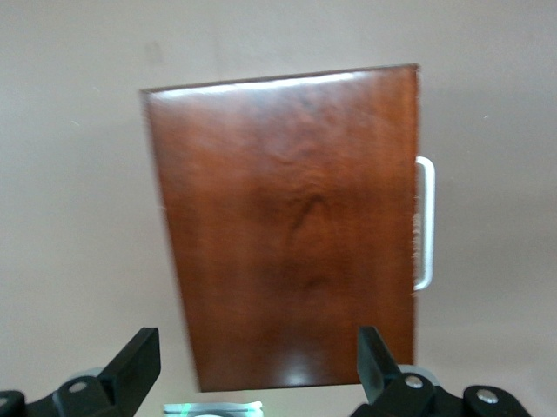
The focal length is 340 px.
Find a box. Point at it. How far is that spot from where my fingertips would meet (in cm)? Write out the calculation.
Where the fingertips would meet: at (260, 339), depth: about 16.4 cm
Box: at (287, 226), depth: about 34.2 cm
Forward = object depth - fingertip depth = 34.2 - 16.4 = 17.8 cm
Right of the fingertips: about 1.7 cm
Down from the fingertips: about -4.8 cm
Straight-line distance = sqrt(forward^2 + right^2 + down^2) = sqrt(17.8^2 + 1.7^2 + (-4.8)^2) = 18.5 cm
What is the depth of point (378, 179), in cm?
32.7
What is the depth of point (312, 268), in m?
0.353
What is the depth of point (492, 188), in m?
0.536
